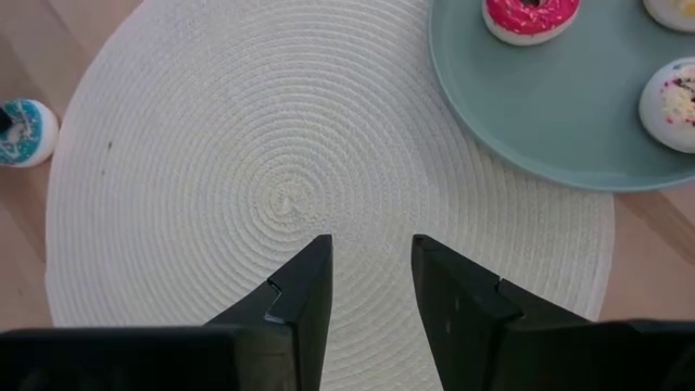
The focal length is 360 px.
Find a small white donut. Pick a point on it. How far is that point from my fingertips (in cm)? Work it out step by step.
Where the fingertips would meet: at (380, 254), depth ~ 10.9 cm
Small white donut: at (667, 102), depth ~ 17.8 cm
Ahead = object depth - fingertip depth = 17.8 - 10.9 = 6.9 cm
Right of the fingertips ~ 15.3 cm
Down from the fingertips ~ -6.5 cm
Total distance = sqrt(ahead**2 + right**2 + down**2) = sqrt(6.9**2 + 15.3**2 + (-6.5)**2) = 18.0 cm
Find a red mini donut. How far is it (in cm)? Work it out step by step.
Location: (525, 23)
Edges: (487, 22), (571, 22)
Apparent span = 571 - 487 = 84 px
True span ~ 4.4 cm
Distance from the camera = focal length * true span / apparent span = 360 * 4.4 / 84 = 18.9 cm
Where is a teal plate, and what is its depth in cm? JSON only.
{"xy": [544, 98], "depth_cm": 20.2}
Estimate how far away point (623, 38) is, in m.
0.197
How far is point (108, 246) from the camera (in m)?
0.244
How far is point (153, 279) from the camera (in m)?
0.236
